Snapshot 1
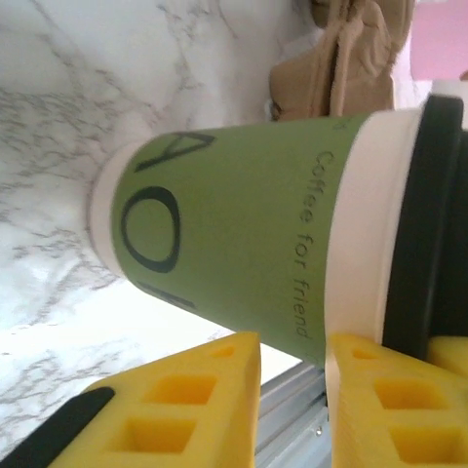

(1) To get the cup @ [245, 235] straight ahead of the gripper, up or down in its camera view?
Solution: Up.
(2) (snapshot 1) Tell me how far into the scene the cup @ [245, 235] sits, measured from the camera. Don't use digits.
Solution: Ten centimetres.
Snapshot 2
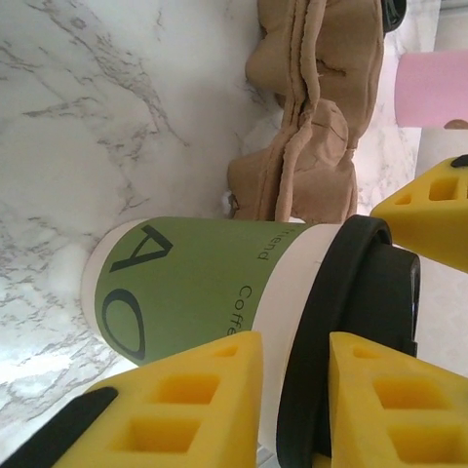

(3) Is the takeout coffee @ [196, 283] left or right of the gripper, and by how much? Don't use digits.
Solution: Three centimetres to the left.
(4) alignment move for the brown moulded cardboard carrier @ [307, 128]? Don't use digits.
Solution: One centimetre to the right; two centimetres up.
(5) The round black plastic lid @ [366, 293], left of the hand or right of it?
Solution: Right.
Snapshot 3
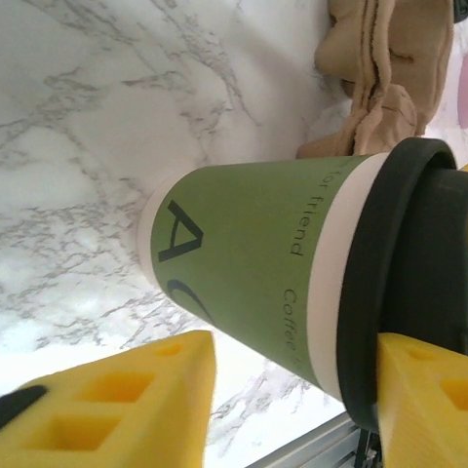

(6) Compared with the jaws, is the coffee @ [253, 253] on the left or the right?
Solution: Left.
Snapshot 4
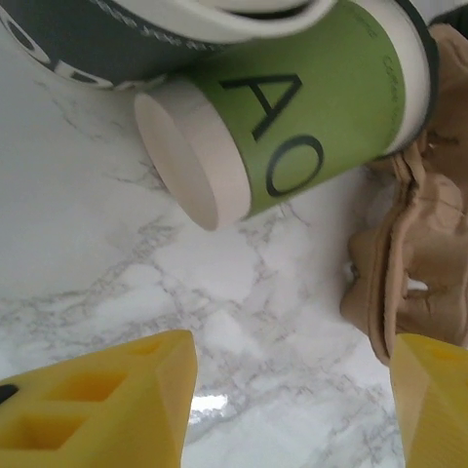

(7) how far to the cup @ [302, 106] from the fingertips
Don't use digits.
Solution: Nine centimetres.
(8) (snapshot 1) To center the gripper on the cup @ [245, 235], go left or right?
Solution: Left.
